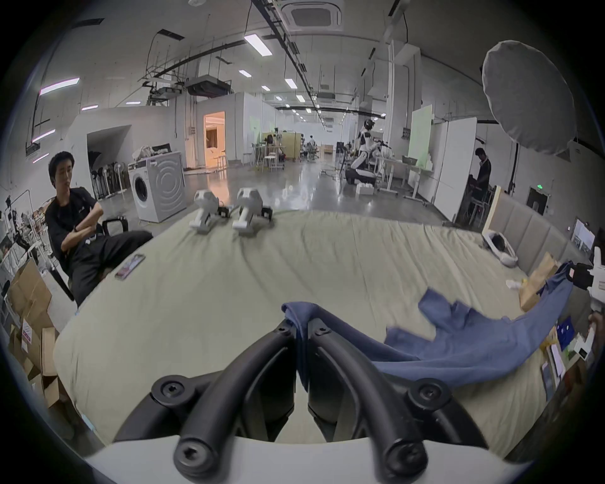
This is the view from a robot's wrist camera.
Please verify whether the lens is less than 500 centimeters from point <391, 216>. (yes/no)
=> yes
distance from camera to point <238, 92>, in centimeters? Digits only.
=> 471.1
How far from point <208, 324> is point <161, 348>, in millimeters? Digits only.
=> 130
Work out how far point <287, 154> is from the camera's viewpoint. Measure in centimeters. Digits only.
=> 607.9
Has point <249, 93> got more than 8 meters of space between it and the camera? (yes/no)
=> no
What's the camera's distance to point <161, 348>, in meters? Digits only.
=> 0.264
